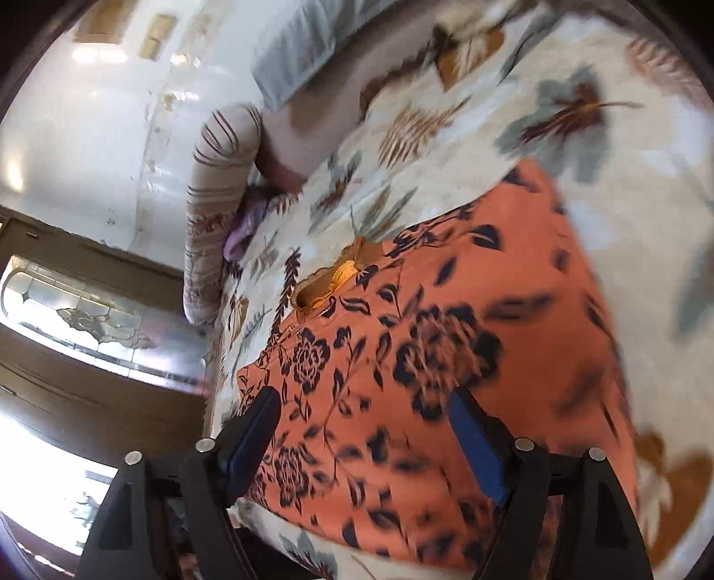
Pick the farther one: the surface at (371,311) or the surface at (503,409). surface at (371,311)
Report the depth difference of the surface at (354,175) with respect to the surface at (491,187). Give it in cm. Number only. 20.1
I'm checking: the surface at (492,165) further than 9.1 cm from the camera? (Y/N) Y
